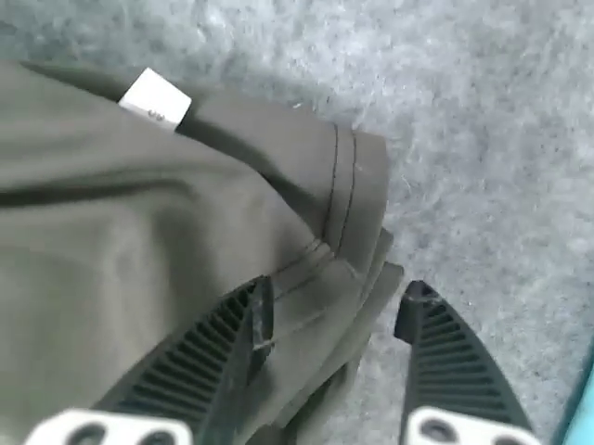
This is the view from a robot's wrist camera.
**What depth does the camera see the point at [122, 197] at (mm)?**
120 millimeters.

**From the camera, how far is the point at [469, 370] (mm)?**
90 millimeters.

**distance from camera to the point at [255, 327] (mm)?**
118 millimeters.

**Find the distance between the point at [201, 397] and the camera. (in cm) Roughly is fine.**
9 centimeters.

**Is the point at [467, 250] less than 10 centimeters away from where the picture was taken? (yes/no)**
No.

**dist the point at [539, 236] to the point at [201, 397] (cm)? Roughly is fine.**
16 centimeters.

